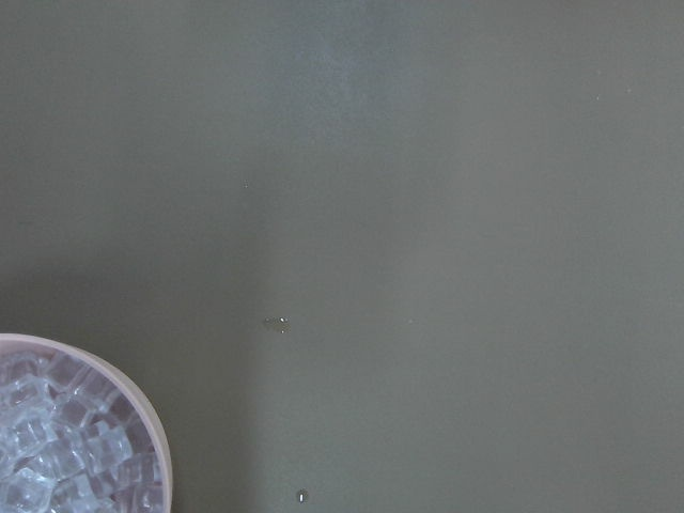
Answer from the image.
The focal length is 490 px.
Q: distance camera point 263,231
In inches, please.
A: Approx. 16.0 inches.
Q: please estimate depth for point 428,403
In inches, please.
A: Approx. 15.8 inches.
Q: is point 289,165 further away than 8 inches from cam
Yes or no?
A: Yes.
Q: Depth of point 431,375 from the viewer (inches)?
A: Approx. 15.9 inches.
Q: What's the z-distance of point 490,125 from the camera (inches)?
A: Approx. 17.0 inches.
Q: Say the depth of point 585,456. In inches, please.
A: Approx. 16.0 inches.
